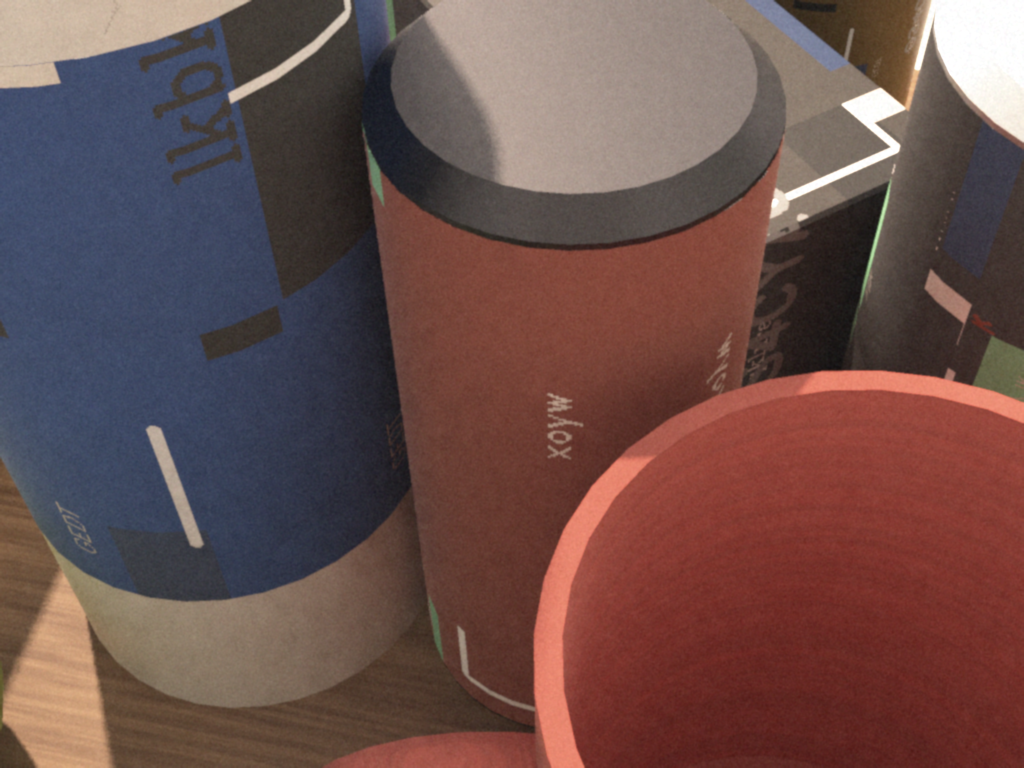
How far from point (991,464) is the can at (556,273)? about 2.4 inches
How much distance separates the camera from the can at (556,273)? about 6.0 inches
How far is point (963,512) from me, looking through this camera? about 6.8 inches
